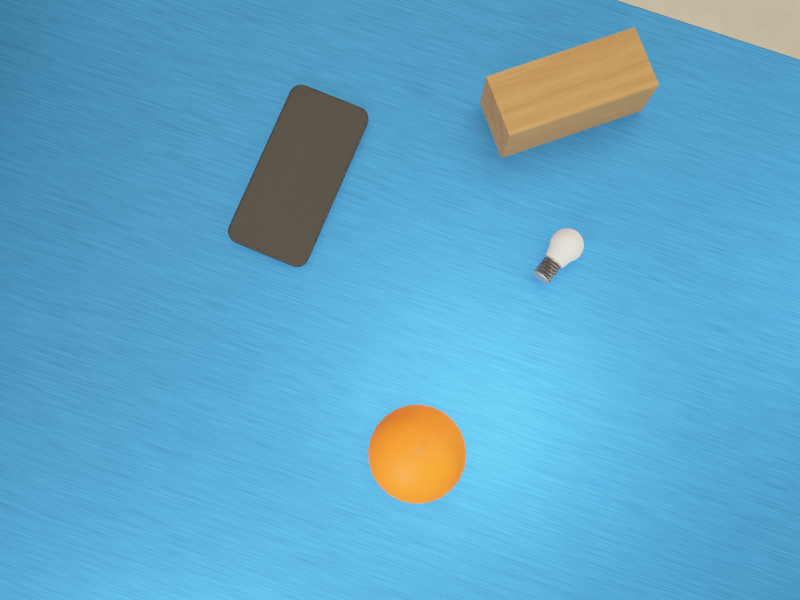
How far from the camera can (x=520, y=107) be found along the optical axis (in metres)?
0.801

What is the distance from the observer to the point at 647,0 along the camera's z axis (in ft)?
5.449

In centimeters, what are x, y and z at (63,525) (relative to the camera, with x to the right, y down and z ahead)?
(-26.3, 17.6, 79.7)

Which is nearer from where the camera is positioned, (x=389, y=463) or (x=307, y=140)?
(x=389, y=463)

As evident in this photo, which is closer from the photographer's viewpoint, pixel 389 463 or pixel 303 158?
pixel 389 463

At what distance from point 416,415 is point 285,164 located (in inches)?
9.46

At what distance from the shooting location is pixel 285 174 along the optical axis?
84.0 centimetres

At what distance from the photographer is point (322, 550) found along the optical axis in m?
0.797

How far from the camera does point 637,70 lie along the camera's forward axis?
0.808m

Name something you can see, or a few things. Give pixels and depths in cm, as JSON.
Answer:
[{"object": "bulb", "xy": [559, 253], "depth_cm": 81.6}]

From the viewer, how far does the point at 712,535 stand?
0.802 meters

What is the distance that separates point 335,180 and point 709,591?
0.442 meters

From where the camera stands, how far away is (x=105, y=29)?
2.852 ft

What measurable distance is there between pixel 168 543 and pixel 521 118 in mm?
432

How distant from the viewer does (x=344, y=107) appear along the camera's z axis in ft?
2.792

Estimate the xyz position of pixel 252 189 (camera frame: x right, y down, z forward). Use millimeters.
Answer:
(-121, -91, 838)

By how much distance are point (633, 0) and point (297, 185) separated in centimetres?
102.3
